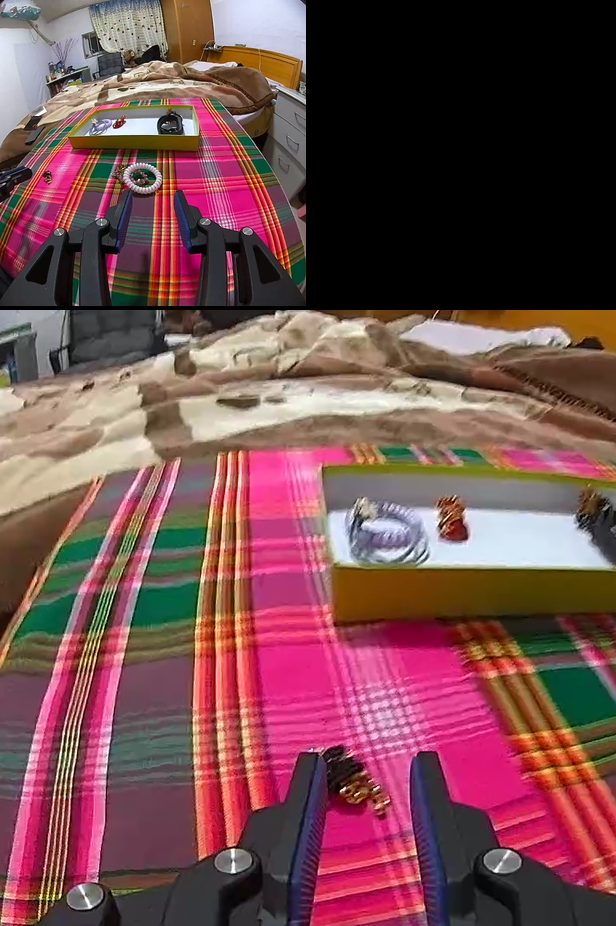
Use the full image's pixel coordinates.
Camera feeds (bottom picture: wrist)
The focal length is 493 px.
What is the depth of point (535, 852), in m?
0.158
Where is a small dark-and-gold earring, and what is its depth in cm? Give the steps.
Position in the image: (352, 782)
Edges: (320, 753), (384, 812)
Apparent size = √((384 − 320)² + (812 − 753)²) = 87 px
Real size ≈ 3.1 cm
Depth = focal length × real size ÷ apparent size = 493 × 3.1 ÷ 87 = 17.6 cm
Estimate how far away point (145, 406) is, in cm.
76.3
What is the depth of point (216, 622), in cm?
24.6
